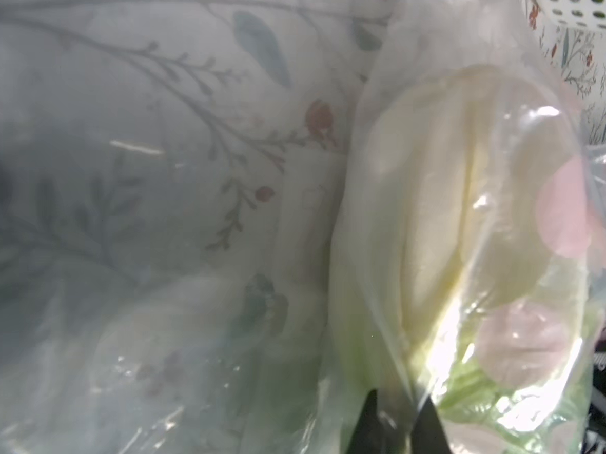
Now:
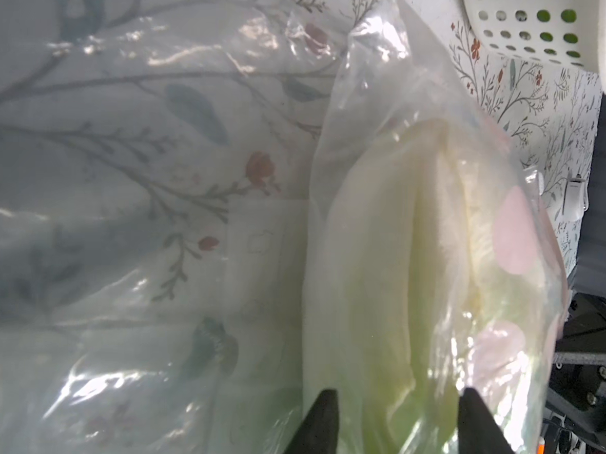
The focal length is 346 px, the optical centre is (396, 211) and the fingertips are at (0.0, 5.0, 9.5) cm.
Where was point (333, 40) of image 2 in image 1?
out of view
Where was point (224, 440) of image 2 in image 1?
[266, 404]
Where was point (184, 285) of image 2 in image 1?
[239, 236]
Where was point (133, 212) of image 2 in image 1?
[193, 149]
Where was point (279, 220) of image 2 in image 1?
[333, 176]
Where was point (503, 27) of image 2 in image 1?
out of view
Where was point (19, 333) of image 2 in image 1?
[77, 266]
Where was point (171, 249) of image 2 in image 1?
[228, 195]
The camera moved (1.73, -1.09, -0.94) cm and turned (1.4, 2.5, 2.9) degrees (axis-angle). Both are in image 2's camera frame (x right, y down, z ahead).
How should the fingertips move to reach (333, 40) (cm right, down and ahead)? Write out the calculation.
Match in image 1: out of view, so can't triangulate
Estimated depth ≈ 14.3 cm
Right of the camera ≈ -2.6 cm
Down from the camera ≈ -6.6 cm
From the fingertips = (right, down, depth) − fingertips = (-2.6, -6.6, 14.3) − (0.0, 5.0, 9.5) = (-2.6, -11.6, 4.8) cm
Between the fingers? no
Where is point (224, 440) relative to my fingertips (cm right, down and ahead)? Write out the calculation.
Match in image 1: (266, 404)
Lens distortion: small
With the camera's turn undone = (266, 404) rotated by (-1.4, -2.5, -2.9) degrees = (257, 426)
Disparity in x = 257 − 224 = 33 px
Pixels from centre = 257 − 396 = -139 px
Depth = (focal length × move right − pixels from centre × move ahead) ÷ disparity = (346 × 1.73 − (-139) × (-0.94)) ÷ 33 = (598.58 − 130.66) ÷ 33 = 467.92 ÷ 33 = 14.2 cm
Right of the camera ≈ -7.1 cm
Down from the camera ≈ 8.9 cm
From the fingertips = (right, down, depth) − fingertips = (-7.1, 8.9, 14.2) − (0.0, 5.0, 9.5) = (-7.1, 3.9, 4.7) cm
Between the fingers? no
